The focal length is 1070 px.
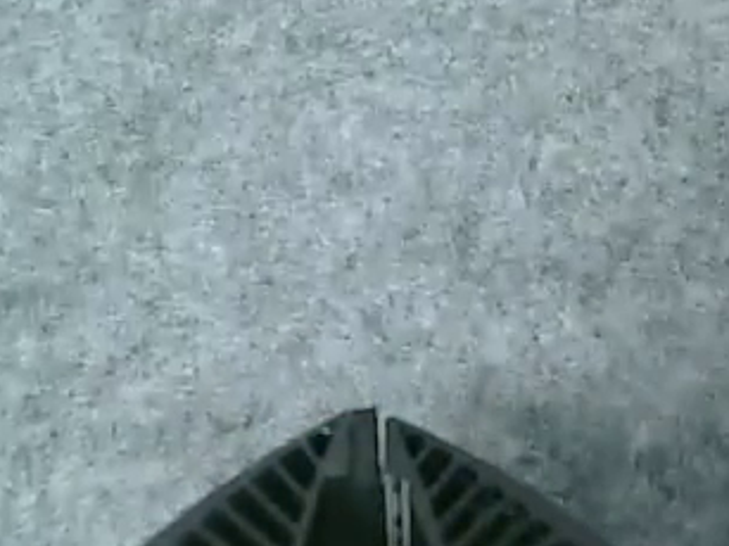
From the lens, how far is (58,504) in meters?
0.181

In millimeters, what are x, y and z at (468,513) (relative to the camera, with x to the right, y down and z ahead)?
(11, 25, 112)

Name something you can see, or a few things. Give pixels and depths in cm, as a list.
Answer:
- grey carpet [167, 43]: 21.9 cm

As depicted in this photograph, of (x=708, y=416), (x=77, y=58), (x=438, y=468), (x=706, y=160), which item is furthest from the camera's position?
(x=77, y=58)

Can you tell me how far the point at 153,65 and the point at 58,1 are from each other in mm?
27

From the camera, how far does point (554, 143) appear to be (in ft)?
0.664

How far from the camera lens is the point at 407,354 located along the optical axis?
187mm

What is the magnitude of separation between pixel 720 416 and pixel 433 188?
66 millimetres

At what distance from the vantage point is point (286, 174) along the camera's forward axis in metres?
0.204

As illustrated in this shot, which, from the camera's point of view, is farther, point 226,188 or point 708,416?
point 226,188

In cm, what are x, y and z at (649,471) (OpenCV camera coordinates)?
(4.7, 3.3, 17.5)

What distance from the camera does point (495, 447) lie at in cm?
17.9

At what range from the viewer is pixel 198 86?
0.703 ft

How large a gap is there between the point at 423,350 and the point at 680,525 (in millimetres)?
52

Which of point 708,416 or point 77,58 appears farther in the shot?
point 77,58

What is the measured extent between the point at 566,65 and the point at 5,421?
0.123m

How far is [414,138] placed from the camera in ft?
0.673

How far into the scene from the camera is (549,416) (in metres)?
0.180
